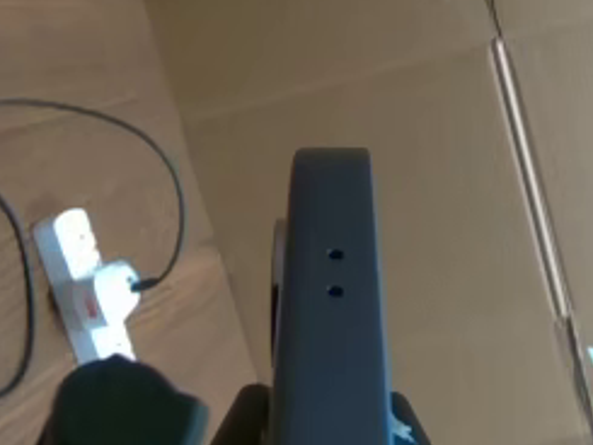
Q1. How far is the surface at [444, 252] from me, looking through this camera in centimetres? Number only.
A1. 105.9

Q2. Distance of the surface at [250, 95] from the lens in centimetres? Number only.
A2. 106.5

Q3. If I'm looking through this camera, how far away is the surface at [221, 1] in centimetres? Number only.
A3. 104.2

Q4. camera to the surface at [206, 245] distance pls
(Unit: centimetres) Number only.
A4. 108.2

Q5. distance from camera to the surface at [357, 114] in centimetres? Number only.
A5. 104.1

